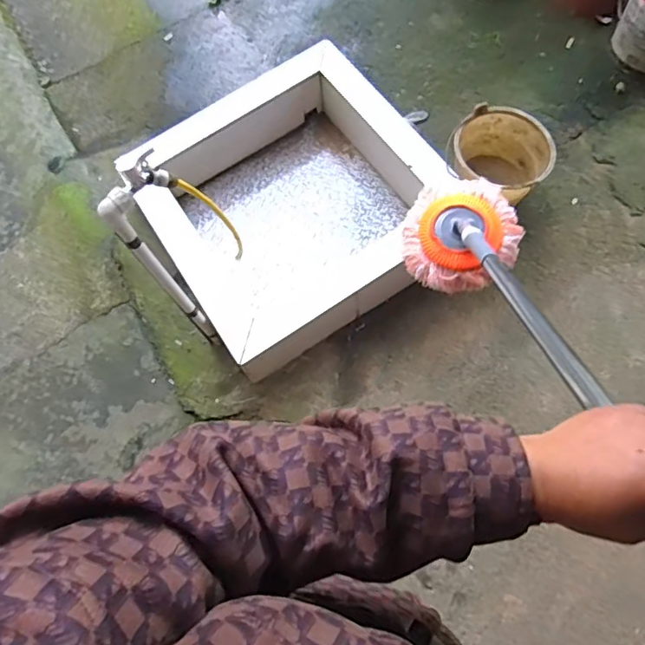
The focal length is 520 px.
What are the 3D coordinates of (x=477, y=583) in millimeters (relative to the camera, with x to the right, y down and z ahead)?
(359, 607, 1203)

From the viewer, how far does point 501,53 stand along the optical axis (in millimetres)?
1815

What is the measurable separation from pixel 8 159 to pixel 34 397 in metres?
0.86

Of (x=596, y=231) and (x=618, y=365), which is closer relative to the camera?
(x=618, y=365)

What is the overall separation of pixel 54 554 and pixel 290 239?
1.39 metres

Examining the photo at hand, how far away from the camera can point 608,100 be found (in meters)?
1.70

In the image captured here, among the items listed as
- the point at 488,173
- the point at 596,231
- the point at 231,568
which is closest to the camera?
the point at 231,568

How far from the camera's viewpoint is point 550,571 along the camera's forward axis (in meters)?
1.20

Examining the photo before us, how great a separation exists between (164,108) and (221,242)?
0.64 metres

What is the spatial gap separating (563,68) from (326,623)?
2018 mm

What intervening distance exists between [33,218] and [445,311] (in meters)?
1.27

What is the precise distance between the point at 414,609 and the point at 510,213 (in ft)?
2.84

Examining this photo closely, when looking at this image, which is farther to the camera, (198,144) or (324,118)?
(324,118)

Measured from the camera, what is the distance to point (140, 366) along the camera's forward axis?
4.635 feet

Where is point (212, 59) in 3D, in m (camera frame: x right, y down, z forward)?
(-0.400, -0.961, 1.891)

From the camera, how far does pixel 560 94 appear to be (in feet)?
5.68

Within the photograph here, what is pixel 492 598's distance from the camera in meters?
1.19

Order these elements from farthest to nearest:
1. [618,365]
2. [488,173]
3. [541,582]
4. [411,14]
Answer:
[411,14], [488,173], [618,365], [541,582]

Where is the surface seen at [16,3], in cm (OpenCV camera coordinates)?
(-124.1, -129.0, 209.8)

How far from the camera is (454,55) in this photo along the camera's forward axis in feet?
5.96

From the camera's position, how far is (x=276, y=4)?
6.529 ft

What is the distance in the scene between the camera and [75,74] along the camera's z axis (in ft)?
6.37
